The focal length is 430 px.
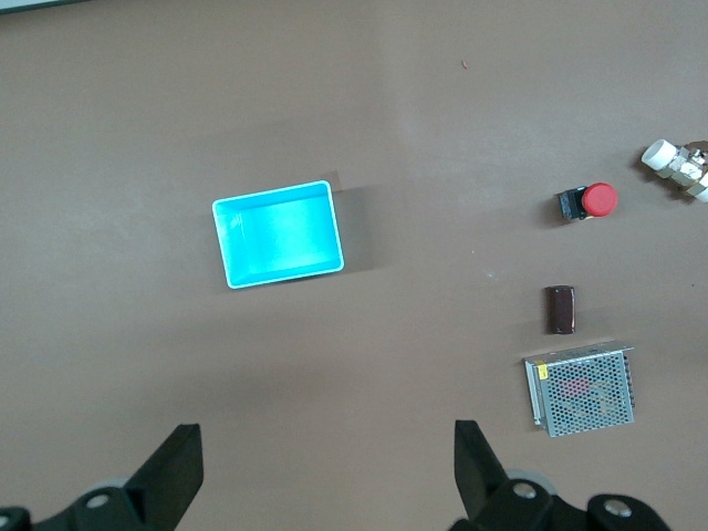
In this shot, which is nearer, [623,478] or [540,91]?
[540,91]

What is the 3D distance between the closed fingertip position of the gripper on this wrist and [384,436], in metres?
0.469

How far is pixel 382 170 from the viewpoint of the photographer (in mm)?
567

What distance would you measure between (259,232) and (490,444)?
0.432 metres

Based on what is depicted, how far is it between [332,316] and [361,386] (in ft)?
0.346

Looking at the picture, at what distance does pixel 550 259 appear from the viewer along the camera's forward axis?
22.34 inches

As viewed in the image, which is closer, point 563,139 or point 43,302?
point 563,139

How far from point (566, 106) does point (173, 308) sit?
0.591 m

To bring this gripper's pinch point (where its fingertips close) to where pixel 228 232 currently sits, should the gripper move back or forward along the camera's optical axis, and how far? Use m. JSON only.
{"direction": "forward", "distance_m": 0.371}

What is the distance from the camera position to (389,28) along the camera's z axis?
1.802 ft

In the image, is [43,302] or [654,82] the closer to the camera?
[654,82]

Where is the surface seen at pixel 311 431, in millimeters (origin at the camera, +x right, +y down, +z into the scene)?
(-65, 228, 603)

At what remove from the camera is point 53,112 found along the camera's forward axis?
1.896ft

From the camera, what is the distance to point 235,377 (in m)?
0.601

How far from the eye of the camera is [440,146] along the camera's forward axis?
0.560 meters

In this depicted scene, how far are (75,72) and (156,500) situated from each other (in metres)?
0.649

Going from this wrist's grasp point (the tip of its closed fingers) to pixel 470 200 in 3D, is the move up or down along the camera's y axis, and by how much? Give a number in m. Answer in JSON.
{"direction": "up", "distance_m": 0.154}

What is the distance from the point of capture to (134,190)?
0.583 metres

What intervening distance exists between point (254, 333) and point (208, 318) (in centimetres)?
6.8

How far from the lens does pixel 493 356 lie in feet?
1.911

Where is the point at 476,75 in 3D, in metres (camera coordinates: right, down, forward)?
(0.153, -0.251, 0.550)

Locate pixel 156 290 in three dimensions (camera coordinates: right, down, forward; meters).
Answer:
(-0.280, 0.028, 0.594)

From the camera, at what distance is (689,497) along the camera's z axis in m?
0.588

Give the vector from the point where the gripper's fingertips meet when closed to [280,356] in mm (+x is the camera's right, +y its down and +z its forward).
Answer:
(-97, 58, 431)

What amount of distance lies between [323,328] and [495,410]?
0.862 feet
